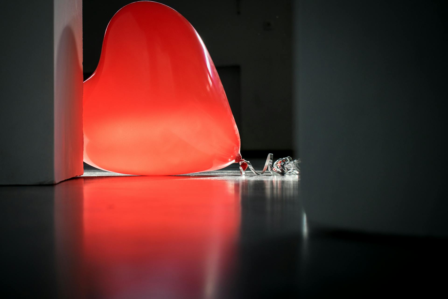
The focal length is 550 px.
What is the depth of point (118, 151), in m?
0.854
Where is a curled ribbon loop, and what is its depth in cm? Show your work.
Position in the image: (274, 168)
Edges: (239, 166), (299, 166)
Apparent size = 299 - 239 = 60 px
Actual size: about 10.0 cm
Depth = focal length * actual size / apparent size = 550 * 10.0 / 60 = 91.7 cm
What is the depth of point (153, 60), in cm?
85.0
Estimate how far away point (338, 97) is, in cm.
49.4
